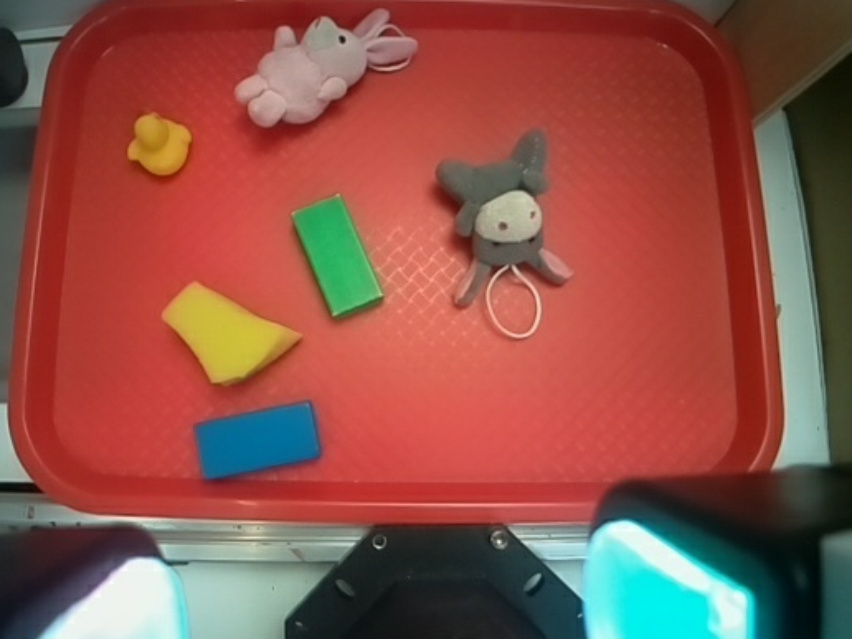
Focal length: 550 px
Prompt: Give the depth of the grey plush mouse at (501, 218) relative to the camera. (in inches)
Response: The grey plush mouse at (501, 218) sits about 10.3 in away.

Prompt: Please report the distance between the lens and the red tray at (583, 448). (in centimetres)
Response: About 28.4 cm.

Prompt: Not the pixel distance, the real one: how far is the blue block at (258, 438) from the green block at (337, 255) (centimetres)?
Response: 10.1 cm or so.

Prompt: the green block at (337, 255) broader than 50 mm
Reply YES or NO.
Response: NO

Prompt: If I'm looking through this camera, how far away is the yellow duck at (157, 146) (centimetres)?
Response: Depth: 28.8 cm.

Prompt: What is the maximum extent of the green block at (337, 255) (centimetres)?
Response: Around 6.0 cm long.

